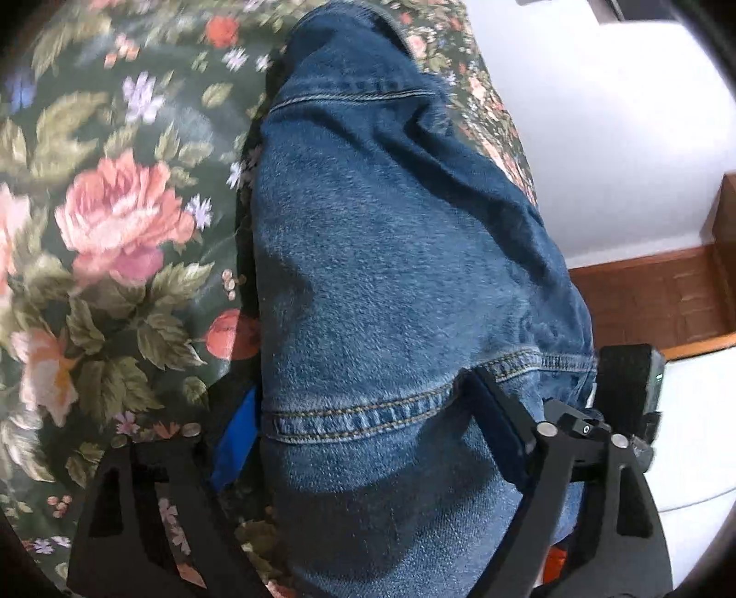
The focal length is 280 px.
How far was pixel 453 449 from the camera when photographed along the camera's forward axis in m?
0.097

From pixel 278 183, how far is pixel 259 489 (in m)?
0.145

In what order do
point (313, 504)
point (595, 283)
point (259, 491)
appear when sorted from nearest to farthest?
point (313, 504) → point (259, 491) → point (595, 283)

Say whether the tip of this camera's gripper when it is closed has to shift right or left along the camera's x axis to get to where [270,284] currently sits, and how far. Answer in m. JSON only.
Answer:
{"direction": "left", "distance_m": 0.039}

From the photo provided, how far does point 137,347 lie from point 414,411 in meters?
0.113

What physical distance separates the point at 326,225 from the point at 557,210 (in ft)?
6.511

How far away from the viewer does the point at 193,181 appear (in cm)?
10.5

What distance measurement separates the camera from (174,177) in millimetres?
97

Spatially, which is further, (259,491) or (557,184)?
(557,184)

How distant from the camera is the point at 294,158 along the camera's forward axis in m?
0.111

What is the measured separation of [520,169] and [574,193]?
146.1 centimetres

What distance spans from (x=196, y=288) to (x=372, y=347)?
0.081m

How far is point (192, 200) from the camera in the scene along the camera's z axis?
106mm

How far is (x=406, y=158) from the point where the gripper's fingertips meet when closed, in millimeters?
107

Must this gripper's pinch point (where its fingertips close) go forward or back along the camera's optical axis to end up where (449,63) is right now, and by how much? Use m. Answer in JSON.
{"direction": "forward", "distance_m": 0.180}

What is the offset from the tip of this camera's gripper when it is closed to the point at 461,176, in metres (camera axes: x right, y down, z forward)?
(0.049, -0.098, 0.004)

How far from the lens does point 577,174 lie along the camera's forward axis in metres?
1.212

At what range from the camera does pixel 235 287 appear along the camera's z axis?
0.398ft

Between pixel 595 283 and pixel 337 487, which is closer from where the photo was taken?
pixel 337 487

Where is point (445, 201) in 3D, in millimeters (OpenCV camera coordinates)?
(40, -50, 139)

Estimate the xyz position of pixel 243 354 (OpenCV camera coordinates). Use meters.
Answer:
(-0.059, 0.027, 0.120)

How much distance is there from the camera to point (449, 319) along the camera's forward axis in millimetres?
114

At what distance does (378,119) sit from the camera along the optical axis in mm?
127

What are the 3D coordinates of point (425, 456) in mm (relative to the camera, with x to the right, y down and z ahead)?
(21, 61, 95)

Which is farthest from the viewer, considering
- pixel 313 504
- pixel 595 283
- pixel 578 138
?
pixel 595 283

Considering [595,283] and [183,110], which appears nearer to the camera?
[183,110]
